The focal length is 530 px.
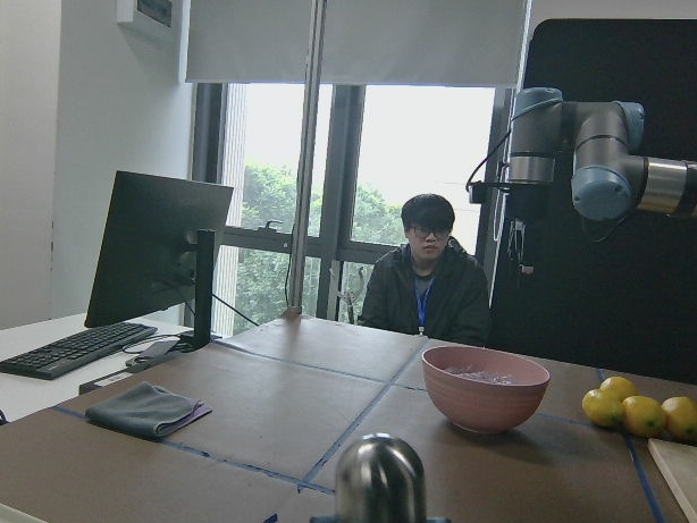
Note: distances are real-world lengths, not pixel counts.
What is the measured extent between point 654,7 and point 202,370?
2171 mm

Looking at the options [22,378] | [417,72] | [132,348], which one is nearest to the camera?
[22,378]

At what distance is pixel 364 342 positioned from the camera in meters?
1.261

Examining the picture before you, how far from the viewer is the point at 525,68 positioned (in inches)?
86.34

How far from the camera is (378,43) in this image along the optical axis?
98.60 inches

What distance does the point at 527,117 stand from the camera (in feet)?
2.826

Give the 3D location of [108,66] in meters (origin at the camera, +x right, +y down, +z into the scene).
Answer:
(-1.054, -0.857, 2.311)

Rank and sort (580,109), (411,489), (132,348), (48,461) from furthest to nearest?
(132,348) > (580,109) > (48,461) > (411,489)

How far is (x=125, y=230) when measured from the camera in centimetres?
104.3

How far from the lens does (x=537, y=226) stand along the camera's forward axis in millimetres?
878

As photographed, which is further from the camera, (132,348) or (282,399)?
(132,348)

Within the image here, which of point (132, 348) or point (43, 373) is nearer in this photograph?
point (43, 373)

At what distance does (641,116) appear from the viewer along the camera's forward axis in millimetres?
820

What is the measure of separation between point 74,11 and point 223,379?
74.97 inches

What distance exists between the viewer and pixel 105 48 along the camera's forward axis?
2.278m

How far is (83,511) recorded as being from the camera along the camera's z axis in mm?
521

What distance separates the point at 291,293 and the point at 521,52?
160.7cm

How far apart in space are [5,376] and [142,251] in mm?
390

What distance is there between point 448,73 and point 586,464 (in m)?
2.053

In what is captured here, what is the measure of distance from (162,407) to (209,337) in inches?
20.41

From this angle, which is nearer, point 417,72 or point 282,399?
point 282,399

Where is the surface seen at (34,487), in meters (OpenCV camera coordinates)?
(-0.332, 0.239, 0.552)

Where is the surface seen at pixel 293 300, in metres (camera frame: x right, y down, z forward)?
(-0.151, 0.106, 1.448)
